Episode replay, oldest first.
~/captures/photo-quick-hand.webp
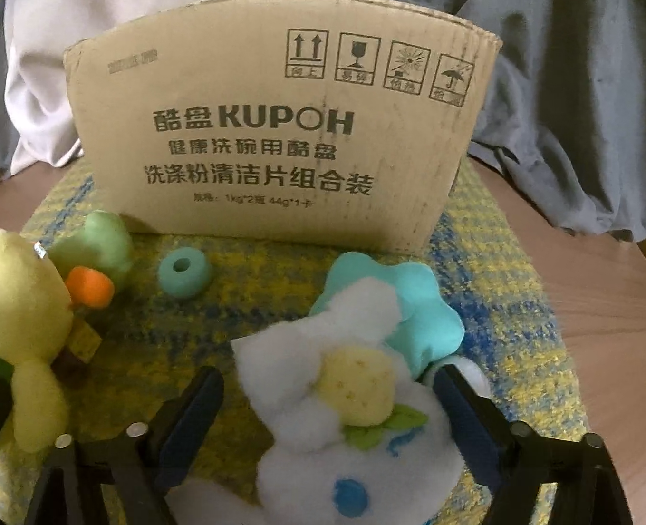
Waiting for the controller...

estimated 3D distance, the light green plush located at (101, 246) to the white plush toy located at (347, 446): 15.8 cm
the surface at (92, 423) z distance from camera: 10.2 cm
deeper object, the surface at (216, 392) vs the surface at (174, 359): The surface at (174, 359)
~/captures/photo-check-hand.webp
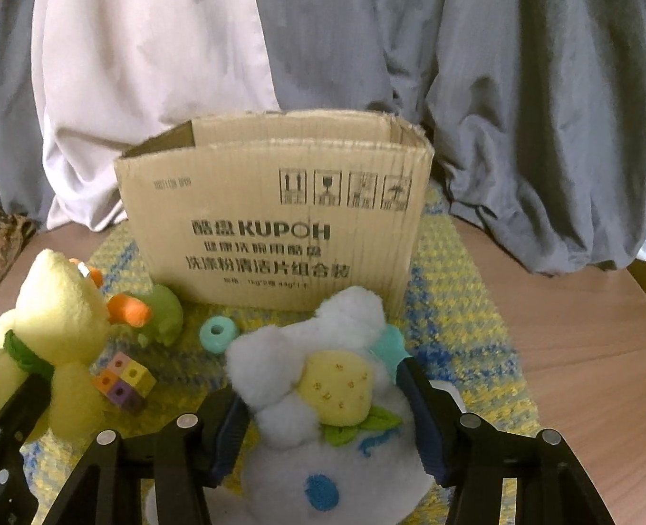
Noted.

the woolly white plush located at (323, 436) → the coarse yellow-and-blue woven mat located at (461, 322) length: 21.6 cm
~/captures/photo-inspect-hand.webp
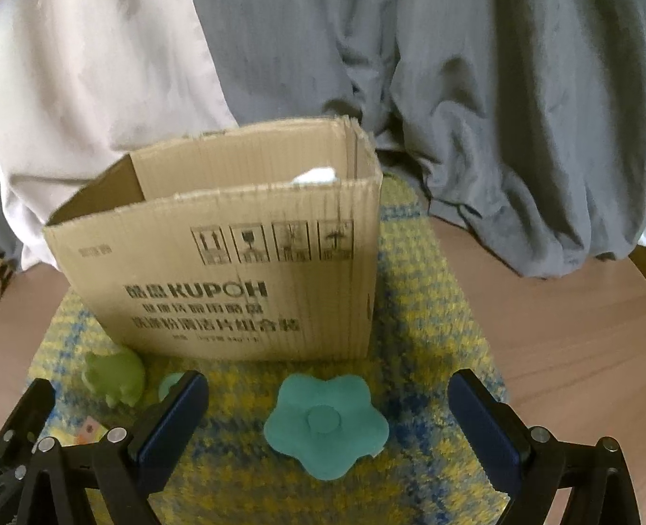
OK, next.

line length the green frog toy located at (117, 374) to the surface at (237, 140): 23.3 cm
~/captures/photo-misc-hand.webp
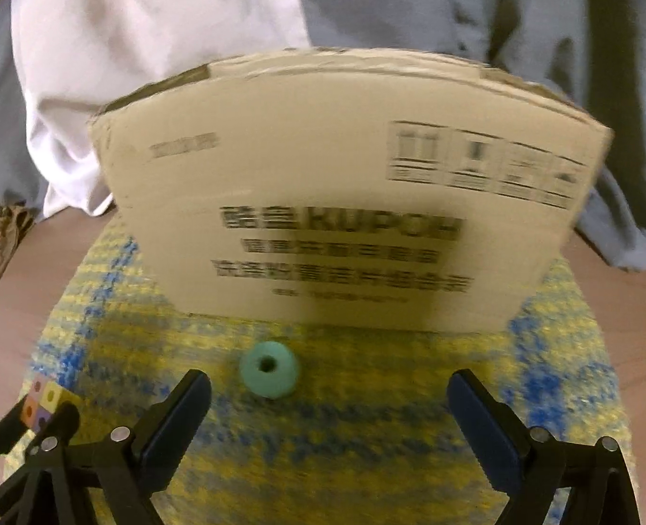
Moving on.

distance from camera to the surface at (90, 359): 17.3 cm
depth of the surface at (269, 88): 8.3 cm
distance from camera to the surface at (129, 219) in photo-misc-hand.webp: 13.2 cm
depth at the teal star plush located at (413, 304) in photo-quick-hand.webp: 14.3 cm
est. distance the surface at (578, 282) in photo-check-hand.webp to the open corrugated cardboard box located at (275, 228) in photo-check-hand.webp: 42.2 cm
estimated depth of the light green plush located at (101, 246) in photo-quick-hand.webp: 13.1 cm
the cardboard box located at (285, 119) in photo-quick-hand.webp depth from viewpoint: 12.7 cm
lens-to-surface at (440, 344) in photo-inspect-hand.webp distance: 22.9 cm
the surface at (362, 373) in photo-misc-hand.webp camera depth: 16.4 cm
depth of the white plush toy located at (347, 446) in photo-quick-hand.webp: 7.5 cm
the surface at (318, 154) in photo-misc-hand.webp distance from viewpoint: 10.0 cm
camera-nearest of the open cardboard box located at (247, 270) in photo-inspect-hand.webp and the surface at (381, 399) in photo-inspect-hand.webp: The open cardboard box located at (247, 270) in photo-inspect-hand.webp
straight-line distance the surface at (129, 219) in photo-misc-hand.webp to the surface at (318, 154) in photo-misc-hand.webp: 10.8 cm
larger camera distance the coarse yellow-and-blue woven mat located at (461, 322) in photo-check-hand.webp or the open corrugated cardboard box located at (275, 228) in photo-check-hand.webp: The coarse yellow-and-blue woven mat
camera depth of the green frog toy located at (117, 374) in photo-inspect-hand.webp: 18.9 cm
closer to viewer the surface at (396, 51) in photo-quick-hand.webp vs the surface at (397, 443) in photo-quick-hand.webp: The surface at (397, 443) in photo-quick-hand.webp
